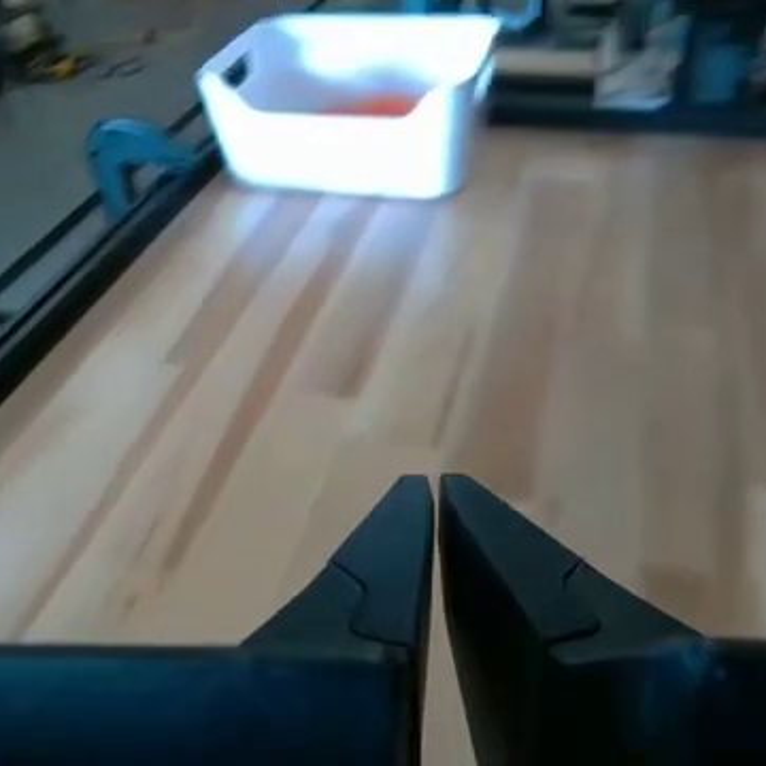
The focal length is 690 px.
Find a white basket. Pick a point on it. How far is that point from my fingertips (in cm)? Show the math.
Where the fingertips would meet: at (440, 509), depth ~ 11.0 cm
White basket: at (322, 60), depth ~ 57.1 cm
Forward = object depth - fingertip depth = 57.1 - 11.0 = 46.1 cm
Right of the fingertips ~ -5.6 cm
Down from the fingertips ~ -29.2 cm
Straight-line distance = sqrt(forward**2 + right**2 + down**2) = sqrt(46.1**2 + (-5.6)**2 + (-29.2)**2) = 54.9 cm
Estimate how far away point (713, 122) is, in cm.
51.6
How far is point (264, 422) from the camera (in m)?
0.338
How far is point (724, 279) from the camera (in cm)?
39.4
